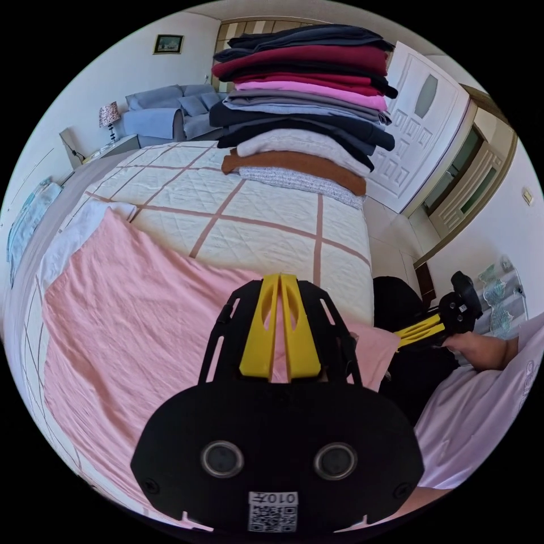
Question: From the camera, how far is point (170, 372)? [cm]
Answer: Estimated at 14.1 centimetres.

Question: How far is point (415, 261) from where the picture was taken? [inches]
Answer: The camera is 47.3 inches from point (415, 261).

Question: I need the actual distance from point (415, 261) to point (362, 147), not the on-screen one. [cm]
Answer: My estimate is 157.0 centimetres.

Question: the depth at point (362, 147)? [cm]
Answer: The camera is 22.1 centimetres from point (362, 147).

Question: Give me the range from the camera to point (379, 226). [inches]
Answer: Roughly 53.1 inches.

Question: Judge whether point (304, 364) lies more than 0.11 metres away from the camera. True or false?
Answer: false

